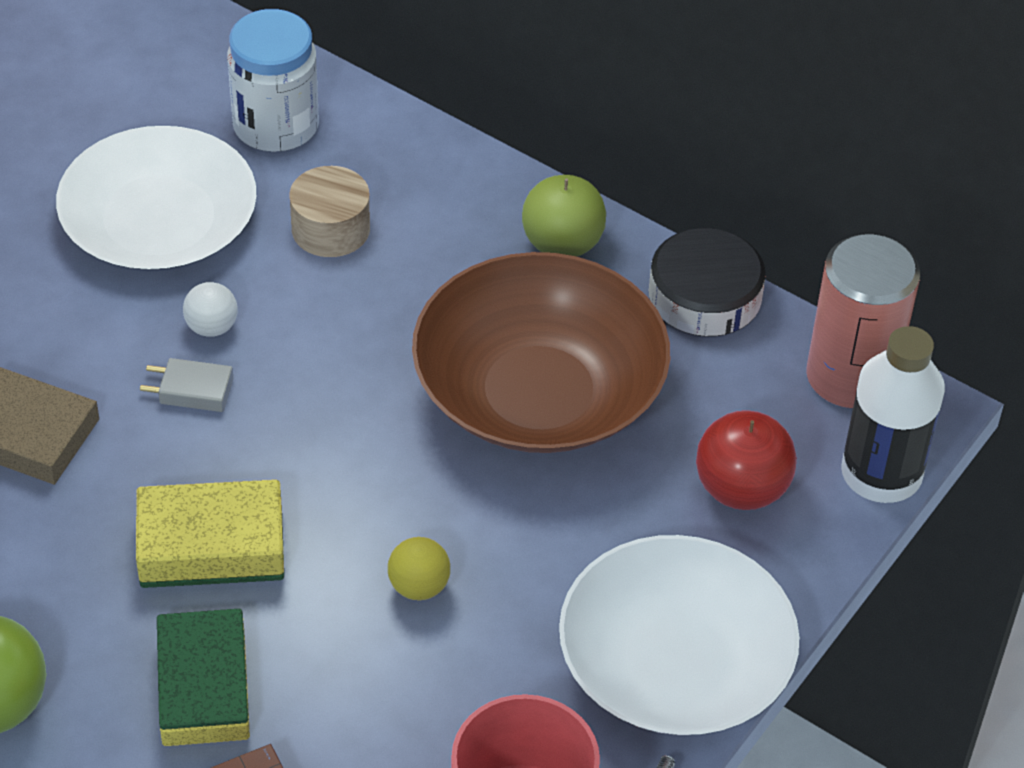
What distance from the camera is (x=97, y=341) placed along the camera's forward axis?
1843 millimetres

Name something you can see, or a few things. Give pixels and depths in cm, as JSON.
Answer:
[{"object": "plate", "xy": [156, 197], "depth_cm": 193.3}, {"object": "cylinder", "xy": [330, 211], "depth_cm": 188.2}]

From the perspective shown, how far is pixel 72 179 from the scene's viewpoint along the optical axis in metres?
1.918

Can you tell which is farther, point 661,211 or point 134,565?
point 661,211

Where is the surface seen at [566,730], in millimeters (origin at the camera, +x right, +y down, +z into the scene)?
(34, 216, 1568)

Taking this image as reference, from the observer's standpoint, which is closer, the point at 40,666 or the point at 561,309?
the point at 40,666

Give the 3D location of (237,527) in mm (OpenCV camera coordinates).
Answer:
(-186, 97, 1697)

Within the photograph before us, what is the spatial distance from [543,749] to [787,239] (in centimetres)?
66.0

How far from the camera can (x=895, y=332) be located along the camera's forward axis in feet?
5.529

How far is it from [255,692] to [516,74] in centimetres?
73.7

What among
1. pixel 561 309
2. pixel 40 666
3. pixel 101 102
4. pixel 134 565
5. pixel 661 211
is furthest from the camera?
pixel 661 211

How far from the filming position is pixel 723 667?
5.477 ft

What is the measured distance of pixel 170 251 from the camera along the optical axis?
189.7 centimetres

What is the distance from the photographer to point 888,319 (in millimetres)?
1743

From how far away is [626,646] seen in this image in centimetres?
167.8

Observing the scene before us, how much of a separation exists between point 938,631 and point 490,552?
0.744 m

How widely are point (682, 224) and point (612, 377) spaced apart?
15.41 inches

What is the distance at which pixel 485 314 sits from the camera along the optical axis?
6.052 feet
